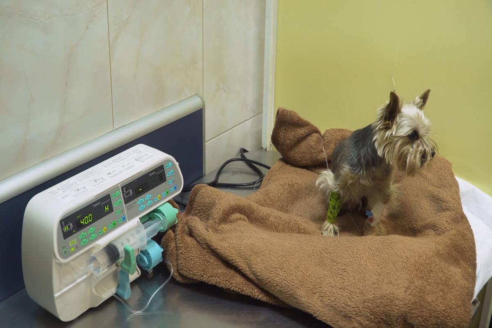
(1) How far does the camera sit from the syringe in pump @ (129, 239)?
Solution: 1.15 m
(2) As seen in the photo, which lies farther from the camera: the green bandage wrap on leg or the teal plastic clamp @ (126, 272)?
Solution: The green bandage wrap on leg
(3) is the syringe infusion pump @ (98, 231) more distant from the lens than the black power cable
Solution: No
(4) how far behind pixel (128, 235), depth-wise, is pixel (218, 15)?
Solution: 0.29 m
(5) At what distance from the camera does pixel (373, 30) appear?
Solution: 1.52 m
